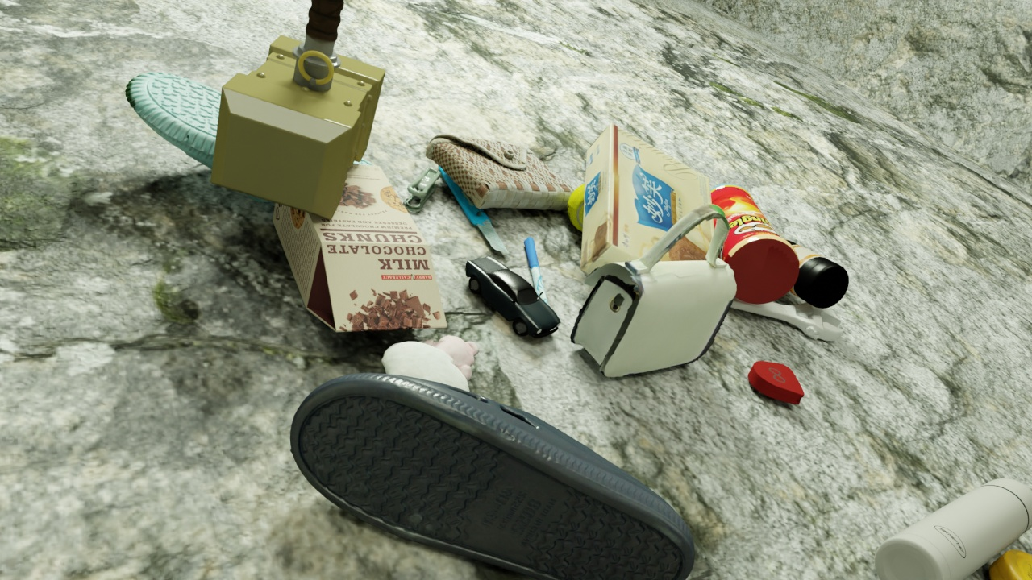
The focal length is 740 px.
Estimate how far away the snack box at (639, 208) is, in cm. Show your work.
Endpoints: (612, 125), (612, 263)
Real size ≈ 16.0 cm
Size in pixels = 263 - 125 = 138 px
Depth = focal length * real size / size in pixels = 740 * 16.0 / 138 = 85.8 cm
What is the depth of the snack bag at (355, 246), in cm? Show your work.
Endpoints: (355, 164), (418, 328)
Real size ≈ 15.6 cm
Size in pixels = sqrt((418 - 355)^2 + (328 - 164)^2) = 176 px
Depth = focal length * real size / size in pixels = 740 * 15.6 / 176 = 65.6 cm
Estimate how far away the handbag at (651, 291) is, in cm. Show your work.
Endpoints: (571, 335), (723, 241)
Real size ≈ 17.0 cm
Size in pixels = sqrt((723 - 571)^2 + (335 - 241)^2) = 179 px
Depth = focal length * real size / size in pixels = 740 * 17.0 / 179 = 70.3 cm
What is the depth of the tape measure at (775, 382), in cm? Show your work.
Endpoints: (748, 377), (803, 391)
Real size ≈ 6.0 cm
Size in pixels = sqrt((803 - 748)^2 + (391 - 377)^2) = 57 px
Depth = focal length * real size / size in pixels = 740 * 6.0 / 57 = 77.9 cm
